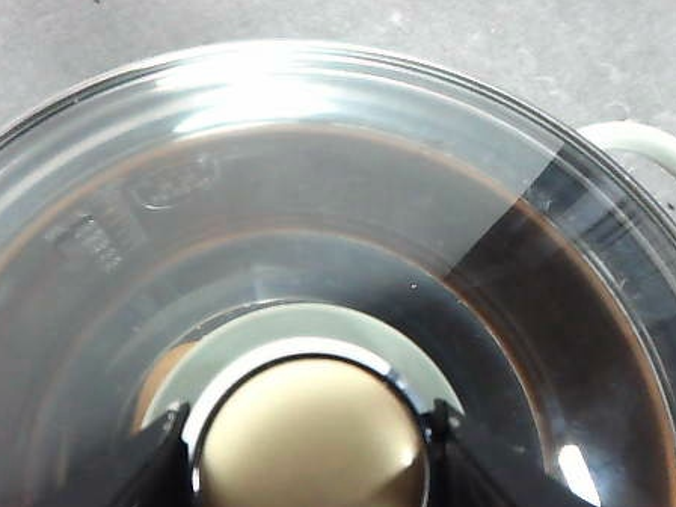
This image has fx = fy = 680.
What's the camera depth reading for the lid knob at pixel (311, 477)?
Its depth is about 10.6 cm.
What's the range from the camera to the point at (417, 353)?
Looks like 15.8 cm.
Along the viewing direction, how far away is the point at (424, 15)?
Its depth is about 37.4 cm.
